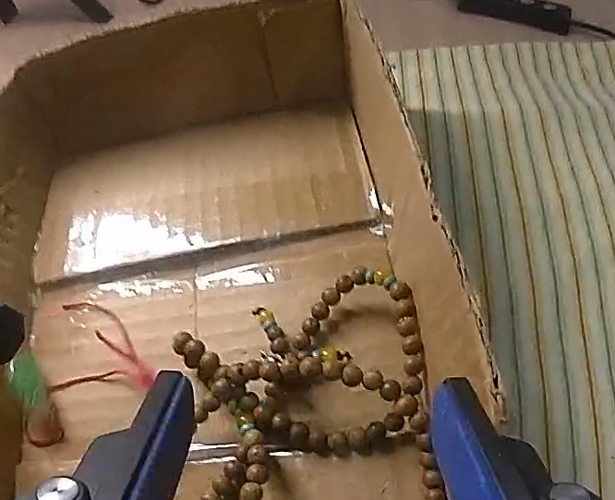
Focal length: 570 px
Q1. So which is further, the point at (382, 61) or the point at (526, 17)?
A1. The point at (526, 17)

Q2. Estimate the camera's range to the point at (4, 468). A rough figure will do.
A2. 0.18 meters

Q3. Let me know whether the point at (60, 248) is farther from the camera than 0.6 meters.
A3. No

Q4. The point at (78, 286) vs the point at (419, 170), which is nearer the lens?
A4. The point at (419, 170)

Q5. What is the depth value of the point at (286, 194)? A rough figure will do.
A5. 0.24 meters

Q6. What's the straight distance from the point at (286, 194) over to the point at (60, 248)? A rough figure will do.
A6. 0.11 meters

